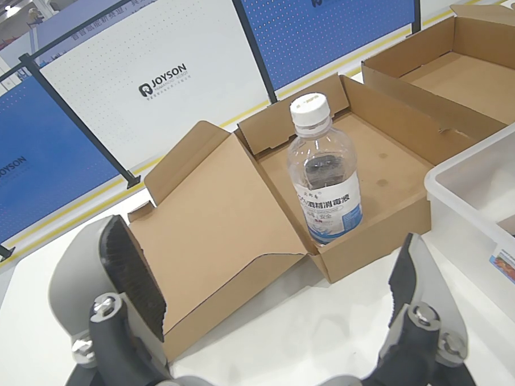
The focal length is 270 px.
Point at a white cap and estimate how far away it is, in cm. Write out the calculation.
Location: (310, 110)
Edge pixels: (291, 115), (328, 105)
Span in the image = sqrt((328 - 291)^2 + (115 - 105)^2) = 38 px
True span: about 3.0 cm
Depth = focal length * true span / span in the image = 270 * 3.0 / 38 = 21.3 cm
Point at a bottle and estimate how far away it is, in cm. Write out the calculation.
Location: (320, 158)
Edge pixels: (290, 177), (356, 155)
Span in the image = sqrt((356 - 290)^2 + (177 - 155)^2) = 70 px
True span: about 6.2 cm
Depth = focal length * true span / span in the image = 270 * 6.2 / 70 = 23.9 cm
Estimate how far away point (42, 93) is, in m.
1.92
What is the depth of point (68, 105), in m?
2.03
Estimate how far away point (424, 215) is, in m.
0.28
